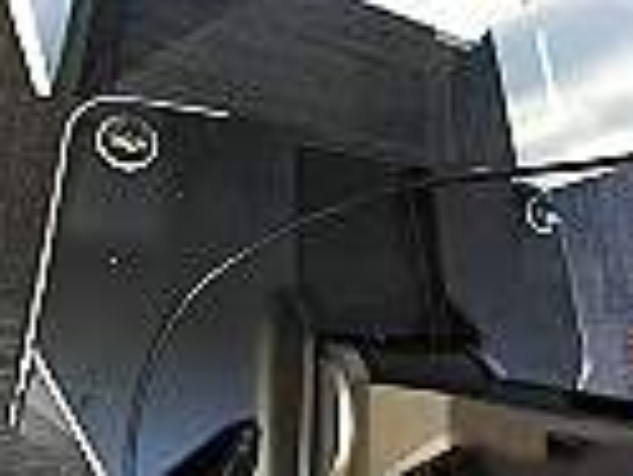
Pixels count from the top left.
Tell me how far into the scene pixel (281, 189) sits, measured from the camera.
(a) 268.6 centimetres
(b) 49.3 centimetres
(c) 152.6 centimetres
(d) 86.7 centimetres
b
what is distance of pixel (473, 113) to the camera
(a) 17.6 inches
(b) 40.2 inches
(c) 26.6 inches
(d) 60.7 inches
b
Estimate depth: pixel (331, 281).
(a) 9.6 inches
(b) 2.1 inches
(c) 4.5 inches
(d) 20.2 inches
d
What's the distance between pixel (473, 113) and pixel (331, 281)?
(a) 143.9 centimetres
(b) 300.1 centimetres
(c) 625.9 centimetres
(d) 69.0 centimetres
d
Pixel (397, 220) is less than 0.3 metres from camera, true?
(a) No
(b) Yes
a
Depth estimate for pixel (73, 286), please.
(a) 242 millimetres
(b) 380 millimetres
b
